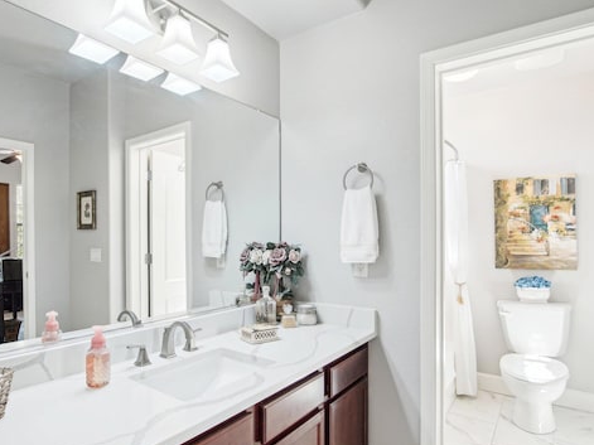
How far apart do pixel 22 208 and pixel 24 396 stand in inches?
23.8

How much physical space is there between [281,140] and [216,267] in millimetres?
880

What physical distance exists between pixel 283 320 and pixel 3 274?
132 cm

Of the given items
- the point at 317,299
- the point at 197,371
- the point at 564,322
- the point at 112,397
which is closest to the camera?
the point at 112,397

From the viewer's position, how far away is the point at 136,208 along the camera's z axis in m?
1.64

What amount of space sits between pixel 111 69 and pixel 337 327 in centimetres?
164

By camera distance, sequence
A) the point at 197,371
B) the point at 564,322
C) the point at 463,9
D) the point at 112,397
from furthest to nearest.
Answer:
the point at 564,322
the point at 463,9
the point at 197,371
the point at 112,397

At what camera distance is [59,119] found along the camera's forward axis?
133 cm

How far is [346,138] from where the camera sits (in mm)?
2170

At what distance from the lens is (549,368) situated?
2.72m

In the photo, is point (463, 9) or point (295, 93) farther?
point (295, 93)

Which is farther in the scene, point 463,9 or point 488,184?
point 488,184

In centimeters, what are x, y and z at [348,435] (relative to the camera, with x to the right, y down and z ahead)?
(24, 101, 187)

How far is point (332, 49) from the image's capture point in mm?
2236

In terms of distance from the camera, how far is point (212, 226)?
207 cm

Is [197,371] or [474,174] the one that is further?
[474,174]

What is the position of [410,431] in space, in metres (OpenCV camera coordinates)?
(0.55, 1.04, 1.98)

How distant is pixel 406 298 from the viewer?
1.99 m

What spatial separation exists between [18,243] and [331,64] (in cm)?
180

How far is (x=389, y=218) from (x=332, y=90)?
0.80 metres

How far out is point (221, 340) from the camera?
1.80 m

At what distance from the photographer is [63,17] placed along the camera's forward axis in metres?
1.30

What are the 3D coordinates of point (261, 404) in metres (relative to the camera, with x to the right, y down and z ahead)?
(-0.12, 0.60, 1.27)
